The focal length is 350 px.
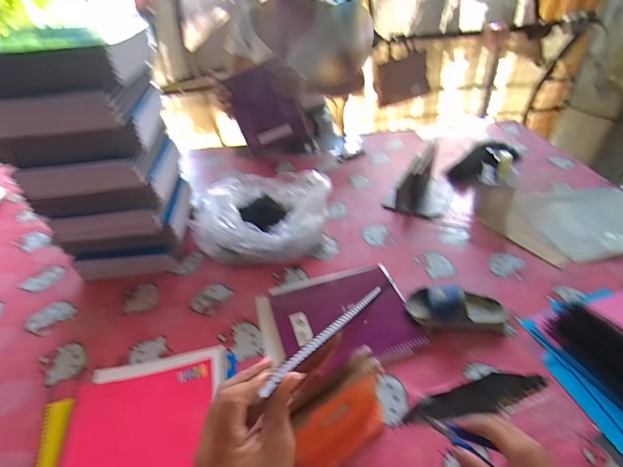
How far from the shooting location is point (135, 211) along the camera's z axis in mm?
699

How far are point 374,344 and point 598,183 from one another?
0.951 m

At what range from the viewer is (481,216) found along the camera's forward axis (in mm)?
887

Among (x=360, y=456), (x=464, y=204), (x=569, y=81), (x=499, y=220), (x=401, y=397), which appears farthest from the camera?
(x=569, y=81)

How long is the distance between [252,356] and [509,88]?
221.0 centimetres

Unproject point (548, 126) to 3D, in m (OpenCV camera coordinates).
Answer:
(1.612, -0.728, 2.358)

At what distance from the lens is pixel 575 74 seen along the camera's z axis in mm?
2058

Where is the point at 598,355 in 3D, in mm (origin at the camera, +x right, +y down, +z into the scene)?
(461, 195, 555)

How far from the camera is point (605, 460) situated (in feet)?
1.517

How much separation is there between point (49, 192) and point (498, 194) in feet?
3.104

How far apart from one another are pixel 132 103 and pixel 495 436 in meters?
0.709

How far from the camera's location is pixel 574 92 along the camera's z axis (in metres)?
2.092

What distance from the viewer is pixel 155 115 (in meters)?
0.700

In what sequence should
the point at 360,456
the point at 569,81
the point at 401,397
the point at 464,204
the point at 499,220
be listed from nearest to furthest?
the point at 360,456
the point at 401,397
the point at 499,220
the point at 464,204
the point at 569,81

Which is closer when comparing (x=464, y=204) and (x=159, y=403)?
(x=159, y=403)

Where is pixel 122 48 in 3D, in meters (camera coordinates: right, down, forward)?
(-0.295, -0.289, 0.541)

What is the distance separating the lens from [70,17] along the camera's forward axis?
179.5 cm

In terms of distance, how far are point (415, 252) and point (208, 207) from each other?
48.0 cm

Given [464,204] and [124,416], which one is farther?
[464,204]

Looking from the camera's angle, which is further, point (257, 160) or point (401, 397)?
point (257, 160)

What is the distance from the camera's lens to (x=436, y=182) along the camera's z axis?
1042 millimetres

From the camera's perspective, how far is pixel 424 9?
1779mm

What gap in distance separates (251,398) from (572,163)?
1232 mm
